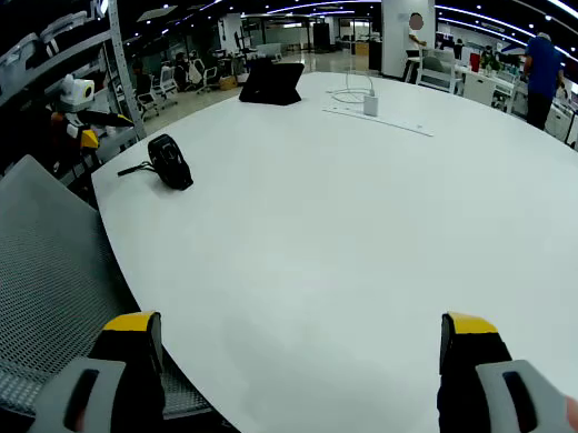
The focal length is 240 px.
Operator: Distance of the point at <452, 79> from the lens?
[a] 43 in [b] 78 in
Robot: b
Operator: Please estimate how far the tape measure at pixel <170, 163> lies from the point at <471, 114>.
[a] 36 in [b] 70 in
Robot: a
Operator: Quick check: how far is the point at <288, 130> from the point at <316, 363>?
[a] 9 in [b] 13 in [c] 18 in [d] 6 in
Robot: c
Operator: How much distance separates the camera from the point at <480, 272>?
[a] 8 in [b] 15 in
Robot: a
